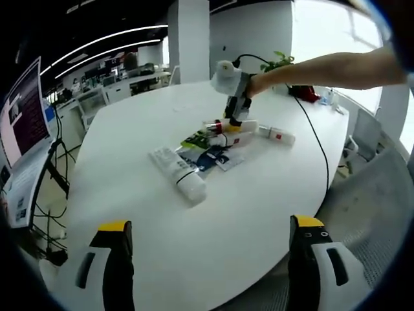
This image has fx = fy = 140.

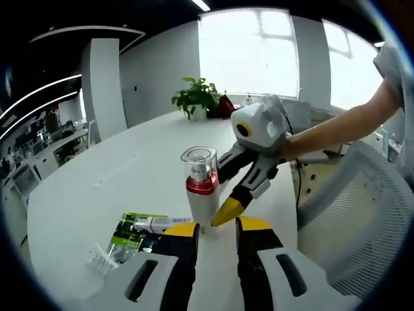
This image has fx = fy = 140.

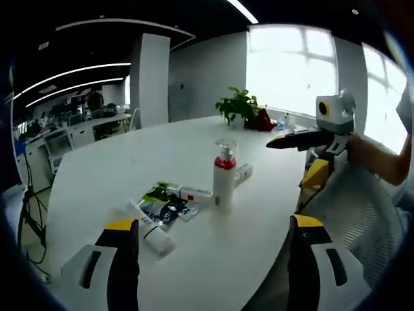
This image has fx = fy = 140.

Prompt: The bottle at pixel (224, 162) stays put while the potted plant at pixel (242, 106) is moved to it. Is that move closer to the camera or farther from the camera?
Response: closer

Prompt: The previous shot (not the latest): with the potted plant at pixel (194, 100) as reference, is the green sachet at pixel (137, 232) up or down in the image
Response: down

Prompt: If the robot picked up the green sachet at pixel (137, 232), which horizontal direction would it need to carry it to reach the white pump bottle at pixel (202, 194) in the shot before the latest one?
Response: right

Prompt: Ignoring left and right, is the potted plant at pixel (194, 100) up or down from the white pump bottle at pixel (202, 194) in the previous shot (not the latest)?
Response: up

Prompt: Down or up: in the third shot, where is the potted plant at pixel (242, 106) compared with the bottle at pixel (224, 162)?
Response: up

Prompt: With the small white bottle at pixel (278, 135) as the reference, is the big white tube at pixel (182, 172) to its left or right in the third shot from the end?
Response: left

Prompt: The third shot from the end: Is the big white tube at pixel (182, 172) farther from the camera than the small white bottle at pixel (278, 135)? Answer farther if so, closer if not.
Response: closer

